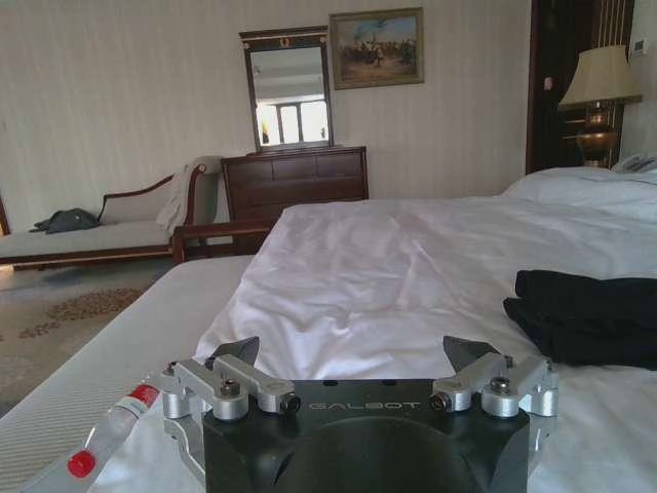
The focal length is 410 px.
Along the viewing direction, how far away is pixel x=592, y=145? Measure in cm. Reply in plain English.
Measured from the camera, pixel x=592, y=145 is 249.8 cm away.
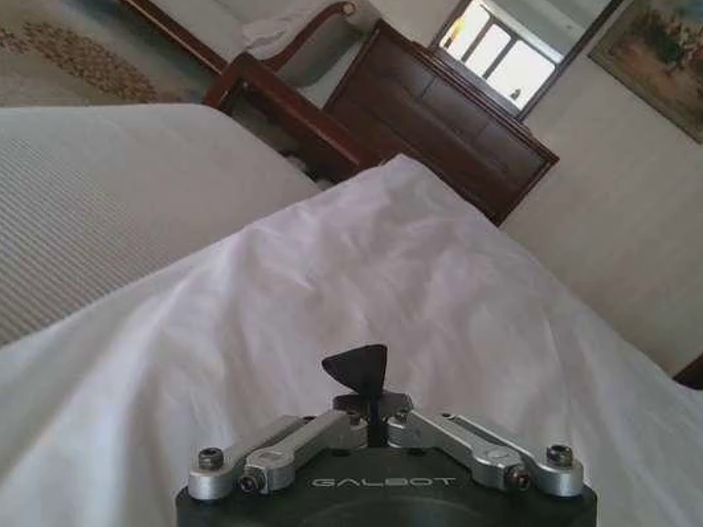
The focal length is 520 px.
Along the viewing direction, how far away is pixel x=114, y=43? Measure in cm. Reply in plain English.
Measured from the camera, pixel x=114, y=43 is 268.5 cm away.
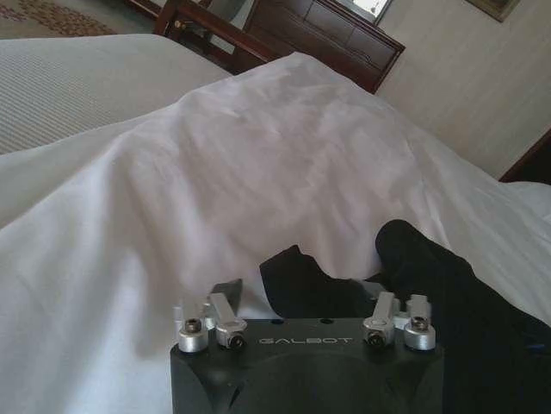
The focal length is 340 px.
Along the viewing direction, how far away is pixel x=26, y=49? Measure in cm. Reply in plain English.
Measured from the camera, pixel x=26, y=49 is 67.3 cm away.
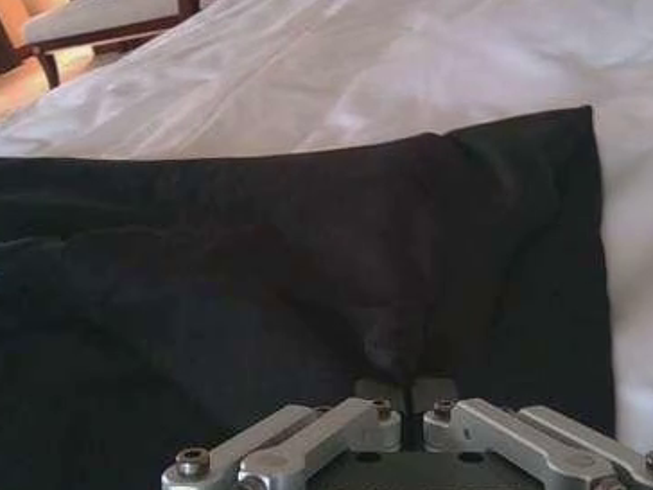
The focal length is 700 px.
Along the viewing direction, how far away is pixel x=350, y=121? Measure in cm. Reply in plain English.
Measured from the camera, pixel x=350, y=121 is 52.1 cm away.
